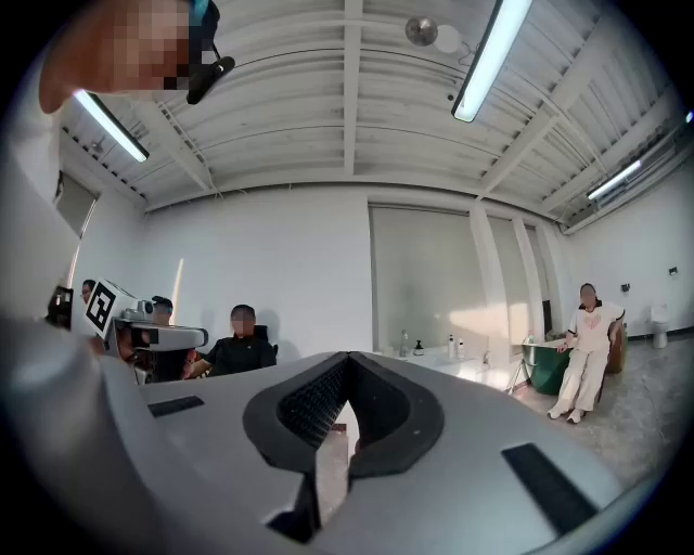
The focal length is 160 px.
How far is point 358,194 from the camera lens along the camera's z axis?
1.918 meters

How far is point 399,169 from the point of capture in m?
1.815

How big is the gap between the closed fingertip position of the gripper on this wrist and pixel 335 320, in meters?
1.478

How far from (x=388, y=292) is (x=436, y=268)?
695 mm

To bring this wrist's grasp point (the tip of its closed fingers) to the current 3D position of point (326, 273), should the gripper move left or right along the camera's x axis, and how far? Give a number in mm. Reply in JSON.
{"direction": "left", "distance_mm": 221}

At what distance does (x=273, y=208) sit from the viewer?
1838 mm

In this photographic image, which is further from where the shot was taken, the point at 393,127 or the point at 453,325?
the point at 453,325

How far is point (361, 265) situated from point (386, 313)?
0.594 meters

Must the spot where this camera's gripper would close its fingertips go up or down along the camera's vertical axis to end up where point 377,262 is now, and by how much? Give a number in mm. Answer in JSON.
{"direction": "up", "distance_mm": 188}

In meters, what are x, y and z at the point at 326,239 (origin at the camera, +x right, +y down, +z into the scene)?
(-0.245, -0.387, 1.746)

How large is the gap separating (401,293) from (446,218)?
132.1 centimetres

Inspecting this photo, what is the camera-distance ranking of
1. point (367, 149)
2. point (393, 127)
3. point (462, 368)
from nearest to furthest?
point (462, 368)
point (393, 127)
point (367, 149)

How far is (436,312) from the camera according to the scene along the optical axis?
5.688 feet

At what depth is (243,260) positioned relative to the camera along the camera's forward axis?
1.655 metres

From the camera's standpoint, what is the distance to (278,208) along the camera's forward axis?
183.8cm

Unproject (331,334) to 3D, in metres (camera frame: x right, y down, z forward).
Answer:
(-0.172, 0.569, 1.492)

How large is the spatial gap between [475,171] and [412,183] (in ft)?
3.203

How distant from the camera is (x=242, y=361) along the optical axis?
1.034 meters

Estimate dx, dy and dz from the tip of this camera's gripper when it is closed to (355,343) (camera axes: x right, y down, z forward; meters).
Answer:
(0.061, 0.597, 1.370)

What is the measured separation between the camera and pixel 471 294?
70.81 inches

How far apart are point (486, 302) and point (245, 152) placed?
3.554 metres

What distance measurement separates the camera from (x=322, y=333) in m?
1.491

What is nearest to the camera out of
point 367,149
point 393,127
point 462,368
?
point 462,368

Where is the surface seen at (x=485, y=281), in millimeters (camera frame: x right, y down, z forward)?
(1830, 92, 1833)

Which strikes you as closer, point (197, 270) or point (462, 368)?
point (462, 368)

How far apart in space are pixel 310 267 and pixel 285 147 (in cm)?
139.9

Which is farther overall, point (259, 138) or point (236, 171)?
point (236, 171)
